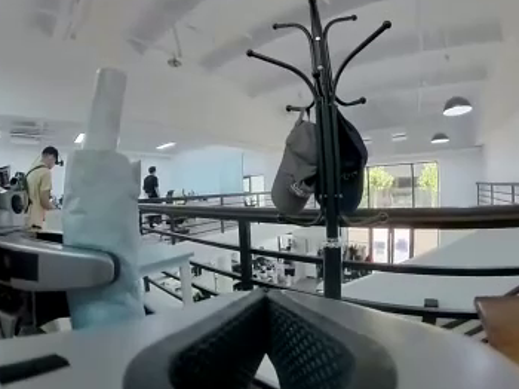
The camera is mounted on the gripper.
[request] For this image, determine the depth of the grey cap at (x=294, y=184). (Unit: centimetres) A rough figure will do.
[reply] 61 centimetres, roughly.
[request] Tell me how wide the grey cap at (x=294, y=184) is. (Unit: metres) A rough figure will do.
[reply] Looks like 0.10 metres.
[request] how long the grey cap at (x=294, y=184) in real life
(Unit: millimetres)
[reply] It measures roughly 265 millimetres.
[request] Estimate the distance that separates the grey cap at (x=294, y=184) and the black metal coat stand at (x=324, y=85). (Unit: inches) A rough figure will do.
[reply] The distance is about 11 inches.
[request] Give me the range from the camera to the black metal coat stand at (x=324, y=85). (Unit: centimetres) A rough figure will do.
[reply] 56 centimetres, roughly.
